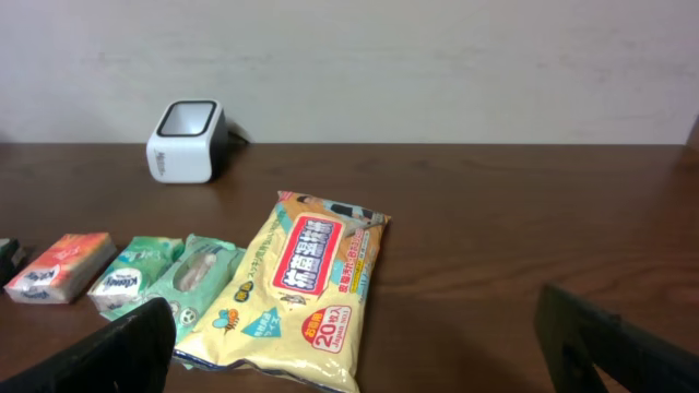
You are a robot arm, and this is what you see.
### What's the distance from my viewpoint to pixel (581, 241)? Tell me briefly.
It's 376 millimeters away.

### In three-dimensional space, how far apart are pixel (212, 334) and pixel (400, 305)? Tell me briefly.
154 millimeters

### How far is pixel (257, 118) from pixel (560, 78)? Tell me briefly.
They're about 482 millimeters apart.

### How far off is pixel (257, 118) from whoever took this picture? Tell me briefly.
That's 592 millimeters.

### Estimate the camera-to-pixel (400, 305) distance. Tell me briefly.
309 millimeters, roughly.

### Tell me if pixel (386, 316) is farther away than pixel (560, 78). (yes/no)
No.

